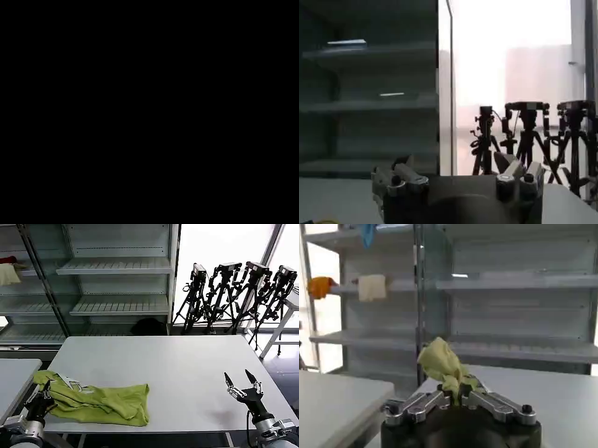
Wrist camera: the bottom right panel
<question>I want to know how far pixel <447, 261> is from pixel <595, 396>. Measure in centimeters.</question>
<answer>about 116.7 cm</answer>
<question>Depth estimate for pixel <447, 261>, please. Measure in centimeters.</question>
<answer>about 137.6 cm</answer>
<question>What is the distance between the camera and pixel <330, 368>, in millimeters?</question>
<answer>about 2129 mm</answer>
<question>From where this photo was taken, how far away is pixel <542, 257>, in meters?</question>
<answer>about 1.302 m</answer>
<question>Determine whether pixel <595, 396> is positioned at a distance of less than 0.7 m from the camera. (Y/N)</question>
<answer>Y</answer>
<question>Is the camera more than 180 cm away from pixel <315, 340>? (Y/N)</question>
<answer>N</answer>
